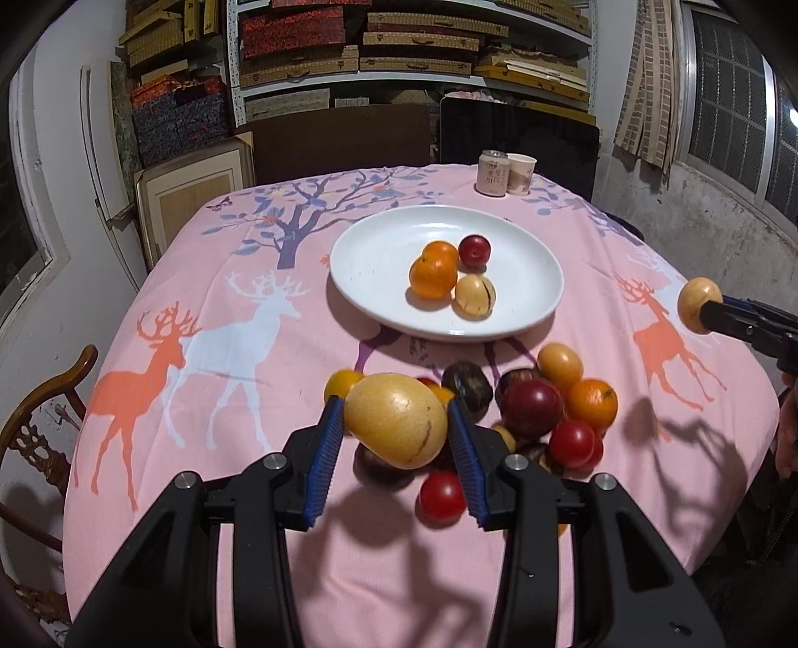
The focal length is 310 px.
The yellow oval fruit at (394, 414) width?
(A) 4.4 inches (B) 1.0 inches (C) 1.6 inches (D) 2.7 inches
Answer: C
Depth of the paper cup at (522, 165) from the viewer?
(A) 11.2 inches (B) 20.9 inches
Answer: B
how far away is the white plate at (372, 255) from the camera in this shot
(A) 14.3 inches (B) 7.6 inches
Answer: A
